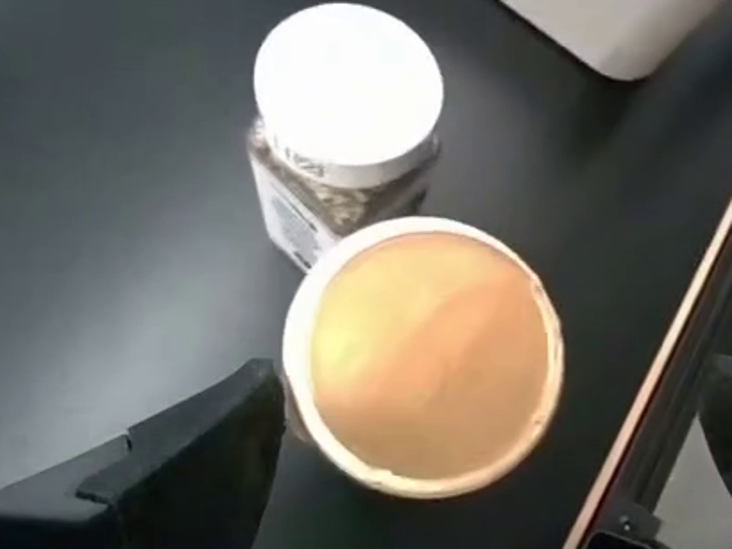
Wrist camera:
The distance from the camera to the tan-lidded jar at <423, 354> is 12.2 centimetres.
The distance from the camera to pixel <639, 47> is 25.5 centimetres.
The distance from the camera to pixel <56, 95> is 25.5 centimetres.
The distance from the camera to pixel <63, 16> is 26.7 centimetres.
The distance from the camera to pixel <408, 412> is 11.8 centimetres.
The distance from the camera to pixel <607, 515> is 21.0 centimetres.
